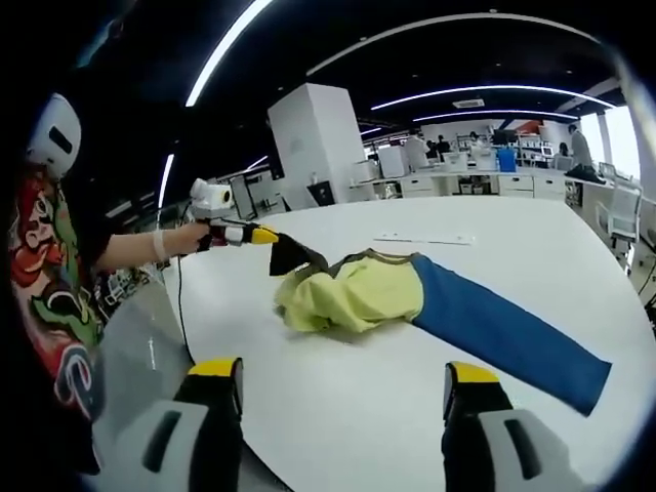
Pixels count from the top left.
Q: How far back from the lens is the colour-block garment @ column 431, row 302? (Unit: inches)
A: 12.7 inches
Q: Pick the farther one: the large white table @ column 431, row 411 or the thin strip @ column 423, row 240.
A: the thin strip
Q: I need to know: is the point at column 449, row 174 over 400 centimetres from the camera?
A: no
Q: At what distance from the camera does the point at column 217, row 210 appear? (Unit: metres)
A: 0.353 metres
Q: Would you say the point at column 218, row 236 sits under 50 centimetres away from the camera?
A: yes
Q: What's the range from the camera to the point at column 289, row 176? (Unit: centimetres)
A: 340.8 centimetres
